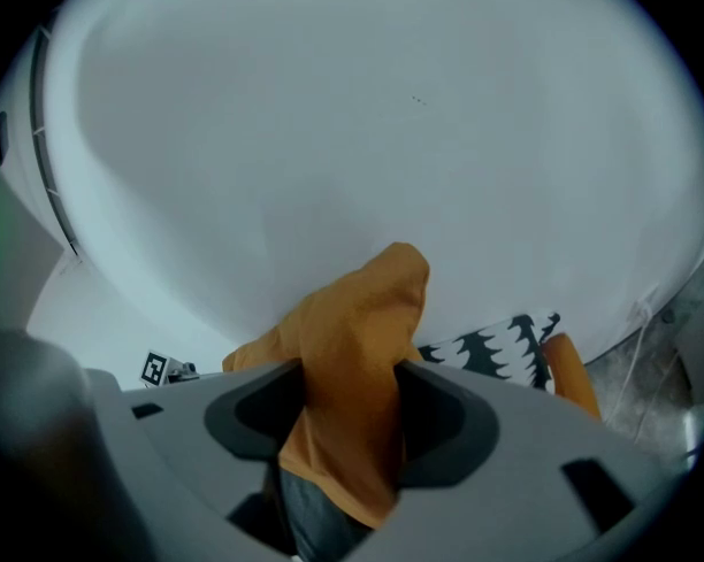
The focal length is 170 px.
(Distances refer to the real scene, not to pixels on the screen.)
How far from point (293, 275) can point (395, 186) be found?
11.6cm

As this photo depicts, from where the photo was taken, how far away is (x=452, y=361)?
186mm

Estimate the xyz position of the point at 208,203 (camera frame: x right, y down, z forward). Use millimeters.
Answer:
(-128, -68, 120)

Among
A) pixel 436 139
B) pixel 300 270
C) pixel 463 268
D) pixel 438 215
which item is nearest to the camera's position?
pixel 436 139

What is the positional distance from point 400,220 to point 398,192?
0.018m

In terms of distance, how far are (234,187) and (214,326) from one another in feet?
1.175

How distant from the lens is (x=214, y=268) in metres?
0.180

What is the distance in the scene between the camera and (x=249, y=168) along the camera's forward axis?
98 mm

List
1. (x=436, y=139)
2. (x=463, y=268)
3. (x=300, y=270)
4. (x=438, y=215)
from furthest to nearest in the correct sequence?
(x=300, y=270) → (x=463, y=268) → (x=438, y=215) → (x=436, y=139)

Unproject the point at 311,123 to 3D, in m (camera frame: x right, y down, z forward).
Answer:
(-0.023, -0.091, 0.078)

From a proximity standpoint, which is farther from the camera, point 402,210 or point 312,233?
point 312,233

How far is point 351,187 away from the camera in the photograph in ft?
0.329

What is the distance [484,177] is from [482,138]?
23 millimetres

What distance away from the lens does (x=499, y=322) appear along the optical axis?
0.534 feet

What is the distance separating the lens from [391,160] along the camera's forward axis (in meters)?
0.087

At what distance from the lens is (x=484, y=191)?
8.4 centimetres

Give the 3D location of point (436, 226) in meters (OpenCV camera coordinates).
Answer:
(0.058, -0.037, 0.109)

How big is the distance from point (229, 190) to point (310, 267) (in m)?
0.093

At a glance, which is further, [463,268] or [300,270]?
[300,270]

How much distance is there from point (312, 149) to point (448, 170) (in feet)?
0.270

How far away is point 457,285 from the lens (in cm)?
13.6

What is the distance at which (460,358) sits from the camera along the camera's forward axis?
0.596 ft
